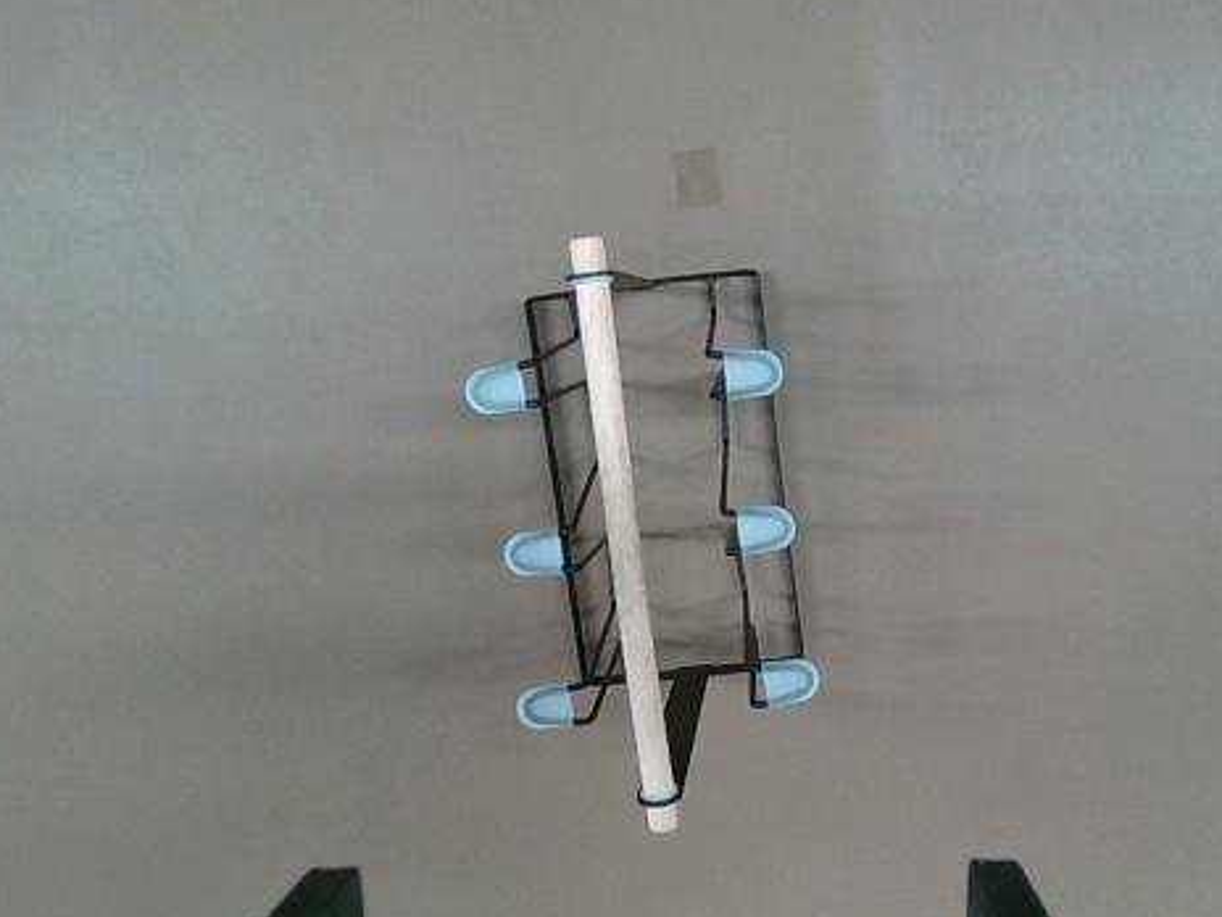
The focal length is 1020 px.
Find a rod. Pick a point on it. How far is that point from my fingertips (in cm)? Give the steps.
Where the fingertips would meet: pixel (671, 882), depth: about 16.4 cm
Rod: pixel (588, 280), depth: about 39.6 cm
Ahead = object depth - fingertip depth = 39.6 - 16.4 = 23.2 cm
Right of the fingertips: about -4.6 cm
Down from the fingertips: about -14.6 cm
Total distance = sqrt(ahead^2 + right^2 + down^2) = sqrt(23.2^2 + (-4.6)^2 + (-14.6)^2) = 27.8 cm
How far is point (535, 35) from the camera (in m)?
0.55
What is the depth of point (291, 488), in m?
0.60
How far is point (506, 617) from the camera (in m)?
0.61
